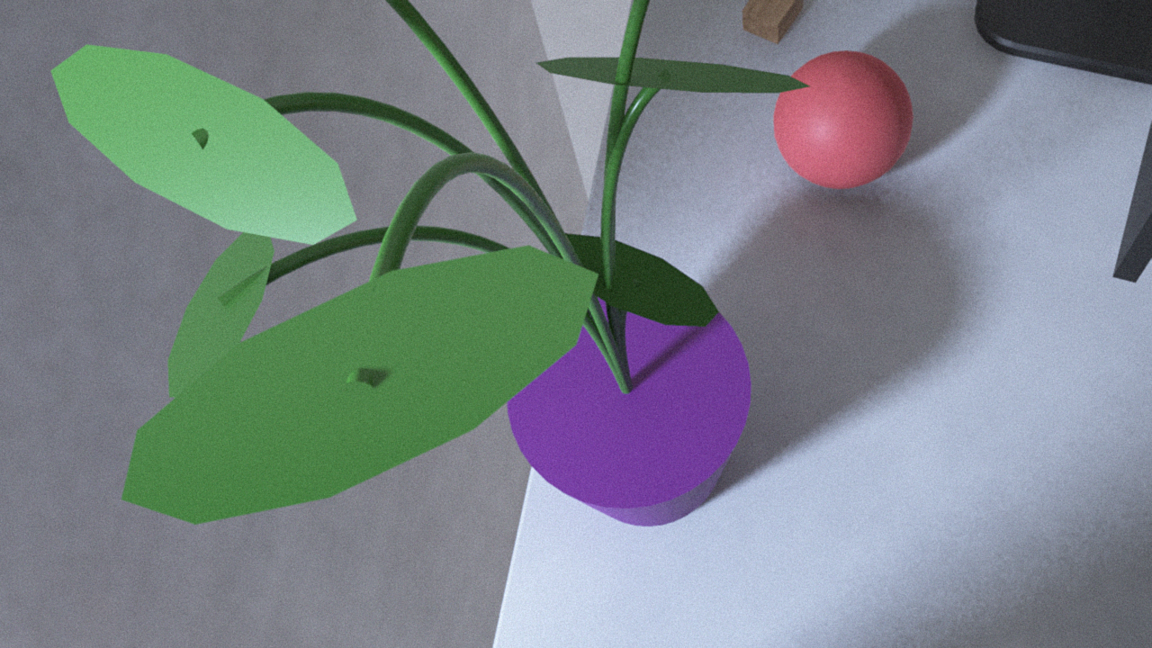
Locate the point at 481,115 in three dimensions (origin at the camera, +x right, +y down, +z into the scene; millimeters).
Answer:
(-24, -53, 296)

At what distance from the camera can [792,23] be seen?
64.0 centimetres

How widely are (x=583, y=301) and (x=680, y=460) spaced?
0.296 metres

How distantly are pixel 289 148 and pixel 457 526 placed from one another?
0.943m

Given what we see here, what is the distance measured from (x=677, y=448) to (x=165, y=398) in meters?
0.291

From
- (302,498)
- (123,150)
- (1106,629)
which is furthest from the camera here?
(1106,629)

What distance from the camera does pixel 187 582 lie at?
64.7 centimetres

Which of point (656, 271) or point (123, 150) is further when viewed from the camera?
point (656, 271)

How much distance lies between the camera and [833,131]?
54.2cm

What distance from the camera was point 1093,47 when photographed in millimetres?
594

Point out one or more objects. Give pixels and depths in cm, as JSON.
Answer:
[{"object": "ball", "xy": [843, 120], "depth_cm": 54.0}]

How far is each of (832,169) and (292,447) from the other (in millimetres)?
427

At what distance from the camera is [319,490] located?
0.172m

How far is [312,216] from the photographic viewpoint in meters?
0.220

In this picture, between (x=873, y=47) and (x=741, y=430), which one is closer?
(x=741, y=430)

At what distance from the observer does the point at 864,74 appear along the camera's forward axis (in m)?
0.543

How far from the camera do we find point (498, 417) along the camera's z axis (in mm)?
1227

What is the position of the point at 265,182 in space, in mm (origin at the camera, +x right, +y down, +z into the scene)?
(-59, -27, 222)
